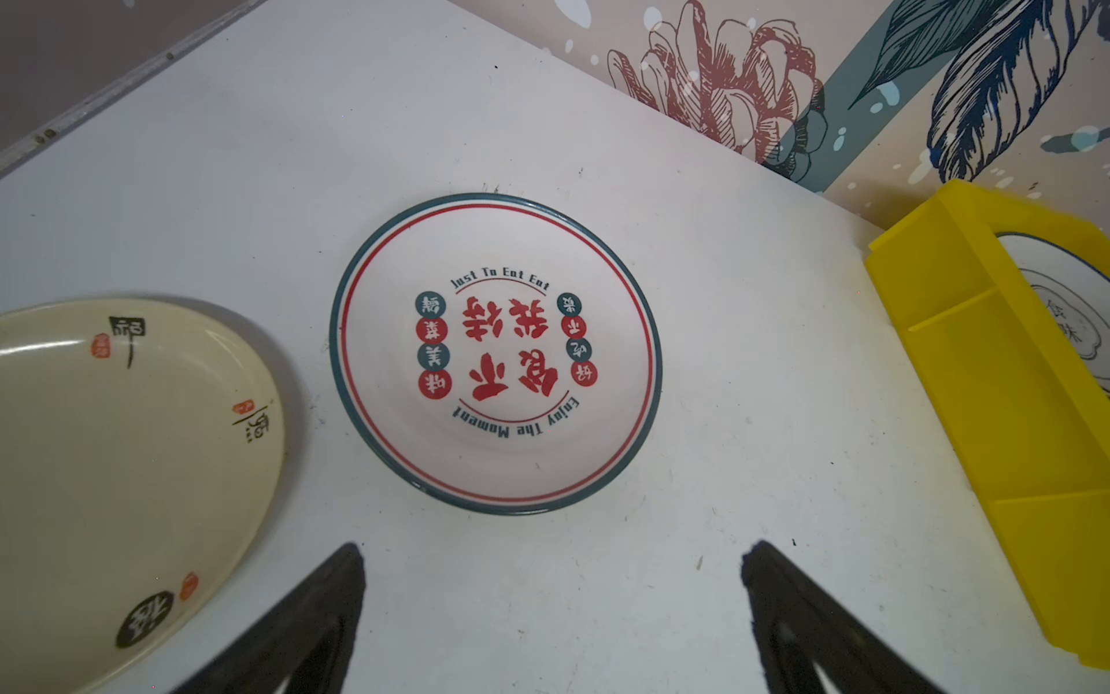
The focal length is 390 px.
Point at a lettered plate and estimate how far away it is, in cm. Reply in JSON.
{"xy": [495, 340], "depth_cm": 24.9}
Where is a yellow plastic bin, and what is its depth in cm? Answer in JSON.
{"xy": [1007, 396], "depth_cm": 31.1}
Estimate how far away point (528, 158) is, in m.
0.34
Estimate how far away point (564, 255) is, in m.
0.28
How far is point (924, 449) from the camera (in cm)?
33.4
